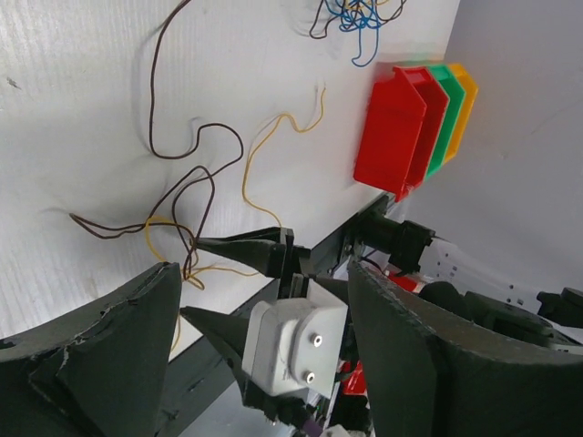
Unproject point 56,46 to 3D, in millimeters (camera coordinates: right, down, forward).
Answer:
(-120, -87, 193)

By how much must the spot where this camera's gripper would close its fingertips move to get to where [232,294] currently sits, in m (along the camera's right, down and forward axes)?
(-0.055, 0.065, 0.286)

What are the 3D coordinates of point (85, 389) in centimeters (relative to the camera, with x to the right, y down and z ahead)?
(-3.8, 3.2, 7.0)

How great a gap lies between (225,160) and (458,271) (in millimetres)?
486

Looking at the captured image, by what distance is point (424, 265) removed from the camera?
68.4cm

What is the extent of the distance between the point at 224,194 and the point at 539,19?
738mm

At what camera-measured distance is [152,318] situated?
0.11 m

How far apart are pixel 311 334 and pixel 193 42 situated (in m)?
0.20

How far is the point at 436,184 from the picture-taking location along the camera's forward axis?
3.220 ft

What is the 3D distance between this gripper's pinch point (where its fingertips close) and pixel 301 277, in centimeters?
10.5

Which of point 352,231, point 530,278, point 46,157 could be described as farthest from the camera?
point 530,278

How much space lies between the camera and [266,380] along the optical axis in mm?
188

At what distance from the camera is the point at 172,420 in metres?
0.42

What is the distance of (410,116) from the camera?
0.54 meters

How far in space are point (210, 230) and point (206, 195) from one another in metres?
0.04

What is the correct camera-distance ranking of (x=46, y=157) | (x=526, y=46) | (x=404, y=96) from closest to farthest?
(x=46, y=157) → (x=404, y=96) → (x=526, y=46)

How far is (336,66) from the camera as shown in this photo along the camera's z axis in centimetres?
44.4

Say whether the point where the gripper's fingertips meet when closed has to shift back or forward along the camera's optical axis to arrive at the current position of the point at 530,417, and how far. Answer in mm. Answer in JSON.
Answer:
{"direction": "back", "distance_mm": 96}

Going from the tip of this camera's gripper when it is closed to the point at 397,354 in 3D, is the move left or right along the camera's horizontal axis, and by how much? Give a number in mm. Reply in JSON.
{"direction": "right", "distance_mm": 36}

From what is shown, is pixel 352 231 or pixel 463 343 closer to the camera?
pixel 463 343

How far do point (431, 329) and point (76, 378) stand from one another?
0.07 m

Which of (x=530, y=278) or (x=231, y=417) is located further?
(x=530, y=278)

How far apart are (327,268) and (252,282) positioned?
0.23 meters

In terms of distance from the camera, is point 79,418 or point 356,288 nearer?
point 79,418

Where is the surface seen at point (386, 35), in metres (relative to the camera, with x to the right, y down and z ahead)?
(0.125, -0.241, 0.530)

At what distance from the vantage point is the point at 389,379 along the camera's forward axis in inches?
3.96

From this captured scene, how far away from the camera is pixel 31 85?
19.0 centimetres
